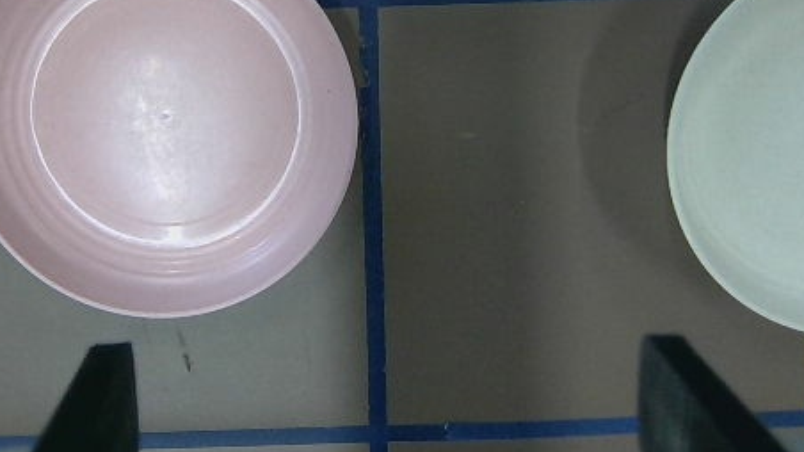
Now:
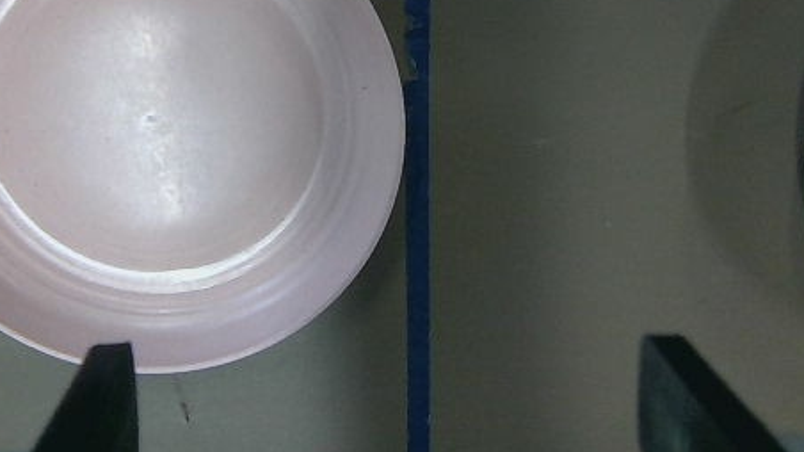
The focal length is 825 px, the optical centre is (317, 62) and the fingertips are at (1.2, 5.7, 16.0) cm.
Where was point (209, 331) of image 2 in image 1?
[207, 285]
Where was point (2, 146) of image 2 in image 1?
[50, 139]
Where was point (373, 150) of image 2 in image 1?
[335, 139]
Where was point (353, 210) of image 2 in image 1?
[320, 187]
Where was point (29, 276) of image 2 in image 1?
[67, 242]
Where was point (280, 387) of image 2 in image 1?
[263, 336]
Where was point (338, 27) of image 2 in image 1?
[308, 44]
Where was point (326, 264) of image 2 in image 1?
[299, 230]
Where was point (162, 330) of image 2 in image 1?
[171, 284]
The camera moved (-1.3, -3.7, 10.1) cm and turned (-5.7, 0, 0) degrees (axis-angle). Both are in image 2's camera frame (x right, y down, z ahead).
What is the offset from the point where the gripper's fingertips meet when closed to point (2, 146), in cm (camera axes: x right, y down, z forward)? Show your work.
Same point in image 1: (50, 139)
Lens distortion: small
Without the rotation = (50, 139) rotated by (5.7, 0, 0) degrees = (51, 57)
Parallax in y = 57 - 146 = -89 px
Pixels from centre = 57 - 62 = -5 px
Depth = (focal length · move down - pixels from centre · move ahead) / parallax = (825 · (-3.7) - (-5) · 10.1) / (-89) = (-3052.5 - (-50.5)) / (-89) = -3002 / (-89) = 33.7 cm
Right of the camera = (x - centre x) · depth / focal length = (2 - 317) · 33.7 / 825 = -12.9 cm
Down from the camera = (y - centre y) · depth / focal length = (146 - 62) · 33.7 / 825 = 3.4 cm
Offset = (right, down, depth) - fingertips = (-12.9, 3.4, 33.7) - (1.2, 5.7, 16.0) = (-14.1, -2.3, 17.7) cm
Between the fingers? no
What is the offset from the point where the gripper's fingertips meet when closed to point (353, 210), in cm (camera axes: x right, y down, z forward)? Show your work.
Same point in image 1: (320, 187)
Lens distortion: small
Without the rotation = (320, 187) rotated by (5.7, 0, 0) degrees = (320, 104)
Parallax in y = 104 - 210 = -106 px
Pixels from centre = 104 - 62 = 42 px
Depth = (focal length · move down - pixels from centre · move ahead) / parallax = (825 · (-3.7) - 42 · 10.1) / (-106) = (-3052.5 - 424.2) / (-106) = -3476.7 / (-106) = 32.8 cm
Right of the camera = (x - centre x) · depth / focal length = (353 - 317) · 32.8 / 825 = 1.4 cm
Down from the camera = (y - centre y) · depth / focal length = (210 - 62) · 32.8 / 825 = 5.9 cm
Offset = (right, down, depth) - fingertips = (1.4, 5.9, 32.8) - (1.2, 5.7, 16.0) = (0.2, 0.2, 16.8) cm
Between the fingers? no
